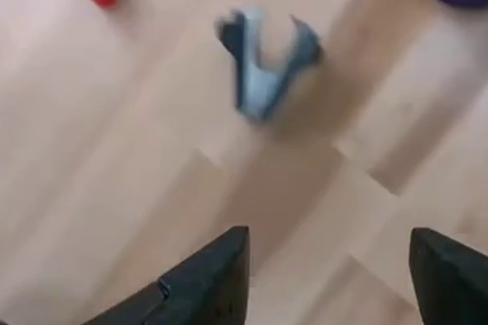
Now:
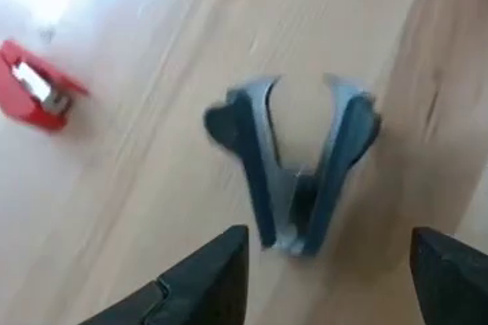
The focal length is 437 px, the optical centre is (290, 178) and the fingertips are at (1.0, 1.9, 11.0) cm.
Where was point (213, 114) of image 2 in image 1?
[226, 28]
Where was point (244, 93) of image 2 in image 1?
[244, 17]
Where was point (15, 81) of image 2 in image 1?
out of view
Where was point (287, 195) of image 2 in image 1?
[257, 84]
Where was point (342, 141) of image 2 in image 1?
[295, 59]
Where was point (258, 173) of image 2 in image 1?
[243, 67]
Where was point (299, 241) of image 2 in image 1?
[258, 111]
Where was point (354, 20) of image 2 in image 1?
out of view
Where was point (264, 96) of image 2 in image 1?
[257, 23]
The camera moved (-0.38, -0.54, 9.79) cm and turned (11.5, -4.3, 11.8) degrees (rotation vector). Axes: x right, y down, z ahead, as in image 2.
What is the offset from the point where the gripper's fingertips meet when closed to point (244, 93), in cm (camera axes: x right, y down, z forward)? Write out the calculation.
Same point in image 1: (244, 17)
Lens distortion: small
Corrected for the turn = (244, 17) rotated by (-11.5, 4.3, -11.8) degrees = (257, 120)
Shift in y = 120 − 93 = 27 px
Pixels from centre = 120 − 178 = -58 px
Depth = (focal length × move down − pixels from centre × move ahead) / shift = (437 × (-0.54) − (-58) × 9.79) / 27 = (-235.98 − (-567.82)) / 27 = 331.84 / 27 = 12.3 cm
Right of the camera = (x − centre x) × depth / focal length = (244 − 290) × 12.3 / 437 = -1.3 cm
Down from the camera = (y − centre y) × depth / focal length = (93 − 178) × 12.3 / 437 = -2.4 cm
Offset = (right, down, depth) − fingertips = (-1.3, -2.4, 12.3) − (1.0, 1.9, 11.0) = (-2.3, -4.3, 1.3) cm
Would the fingertips close on that exact spot? no
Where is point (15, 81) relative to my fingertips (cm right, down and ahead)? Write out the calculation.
Same point in image 1: out of view, so can't triangulate
Depth ≈ 16.3 cm
Right of the camera ≈ -10.4 cm
Down from the camera ≈ -3.7 cm
Offset = (right, down, depth) − fingertips = (-10.4, -3.7, 16.3) − (1.0, 1.9, 11.0) = (-11.4, -5.6, 5.3) cm
Would the fingertips close on that exact spot? no
